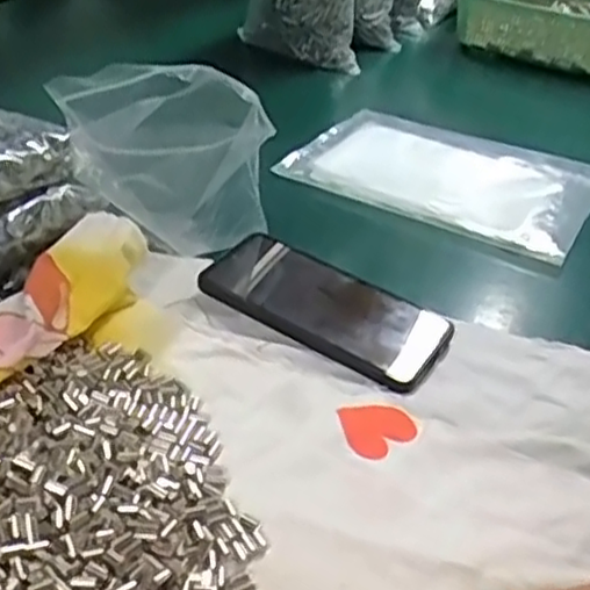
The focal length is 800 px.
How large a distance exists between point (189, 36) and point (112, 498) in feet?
2.909

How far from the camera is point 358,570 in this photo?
0.376 metres

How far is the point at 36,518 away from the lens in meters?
0.355

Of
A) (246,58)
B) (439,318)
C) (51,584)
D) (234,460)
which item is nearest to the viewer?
(51,584)

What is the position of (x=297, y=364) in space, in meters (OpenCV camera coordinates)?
(0.002, 0.043, 0.495)

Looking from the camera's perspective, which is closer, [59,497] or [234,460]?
[59,497]

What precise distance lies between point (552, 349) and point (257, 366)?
200mm

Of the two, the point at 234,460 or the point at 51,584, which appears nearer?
the point at 51,584

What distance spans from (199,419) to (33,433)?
0.092 meters

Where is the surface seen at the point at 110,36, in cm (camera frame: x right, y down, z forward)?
(-27.7, -38.8, 120.4)

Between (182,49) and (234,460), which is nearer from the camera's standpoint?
(234,460)

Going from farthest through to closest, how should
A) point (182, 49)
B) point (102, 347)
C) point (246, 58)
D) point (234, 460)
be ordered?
point (182, 49) > point (246, 58) > point (102, 347) > point (234, 460)

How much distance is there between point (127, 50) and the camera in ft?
3.956

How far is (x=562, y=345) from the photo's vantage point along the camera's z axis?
53.4cm

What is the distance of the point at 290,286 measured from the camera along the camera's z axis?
0.550m

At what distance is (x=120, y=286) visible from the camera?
499mm

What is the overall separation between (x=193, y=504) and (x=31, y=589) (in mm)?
87

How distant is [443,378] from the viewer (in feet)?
1.635

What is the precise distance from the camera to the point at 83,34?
1169 mm

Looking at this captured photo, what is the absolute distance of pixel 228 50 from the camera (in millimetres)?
1029

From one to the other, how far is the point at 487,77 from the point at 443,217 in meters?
0.467

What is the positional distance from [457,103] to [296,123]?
0.252 m

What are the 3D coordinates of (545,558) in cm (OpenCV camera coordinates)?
(12.3, 12.9, 38.9)
